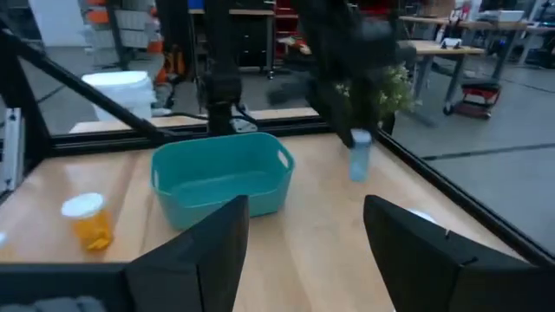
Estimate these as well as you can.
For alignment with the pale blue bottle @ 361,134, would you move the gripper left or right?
Right, judging by the image.
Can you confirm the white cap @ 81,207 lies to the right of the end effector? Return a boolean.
False
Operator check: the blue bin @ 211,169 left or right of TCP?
I'm going with left.
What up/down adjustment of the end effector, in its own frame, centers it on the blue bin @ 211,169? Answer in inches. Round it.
In the gripper's frame, the vertical correction needed to align with the blue bin @ 211,169 is 5 in down.
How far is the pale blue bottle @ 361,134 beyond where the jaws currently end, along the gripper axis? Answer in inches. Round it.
About 9 in along the axis.
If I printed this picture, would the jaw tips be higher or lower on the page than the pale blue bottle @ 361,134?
The jaw tips are lower in the picture.
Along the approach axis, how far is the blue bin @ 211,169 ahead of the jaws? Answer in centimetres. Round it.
Around 36 cm to go.
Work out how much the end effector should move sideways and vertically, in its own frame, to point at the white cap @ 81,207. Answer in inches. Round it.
Move 10 in to the left and 5 in down.
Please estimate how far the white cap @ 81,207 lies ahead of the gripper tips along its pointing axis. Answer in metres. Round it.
Still 0.20 m.
